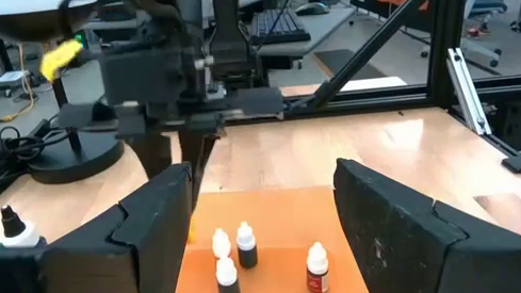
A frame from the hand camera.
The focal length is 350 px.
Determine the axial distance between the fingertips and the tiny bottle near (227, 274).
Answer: about 13.1 cm
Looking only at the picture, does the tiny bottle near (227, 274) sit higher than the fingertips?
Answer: no
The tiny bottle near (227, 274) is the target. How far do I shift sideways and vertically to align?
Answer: left by 1.2 cm, down by 17.8 cm
